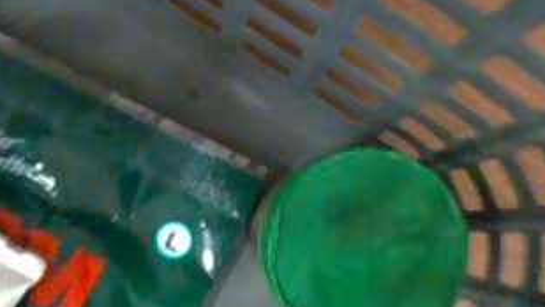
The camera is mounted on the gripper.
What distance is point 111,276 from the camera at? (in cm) 23.6cm
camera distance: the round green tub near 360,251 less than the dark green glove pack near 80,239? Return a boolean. True
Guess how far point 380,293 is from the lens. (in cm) 18.4cm
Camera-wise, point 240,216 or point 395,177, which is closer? Point 395,177
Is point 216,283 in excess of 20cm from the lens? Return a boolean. True
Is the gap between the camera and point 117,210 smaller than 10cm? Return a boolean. False
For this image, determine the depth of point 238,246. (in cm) 25.1cm
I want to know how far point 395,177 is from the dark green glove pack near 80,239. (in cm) 13.0cm
